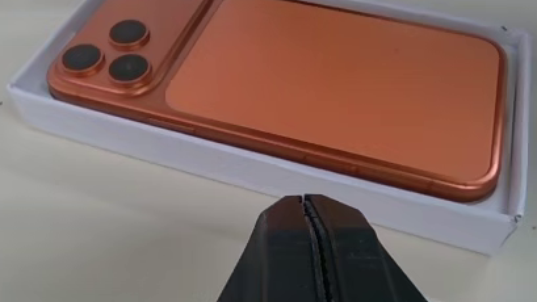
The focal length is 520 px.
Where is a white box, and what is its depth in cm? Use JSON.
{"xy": [481, 226], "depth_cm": 15.4}
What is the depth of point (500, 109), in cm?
17.0
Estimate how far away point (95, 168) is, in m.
0.185
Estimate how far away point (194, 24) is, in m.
0.200
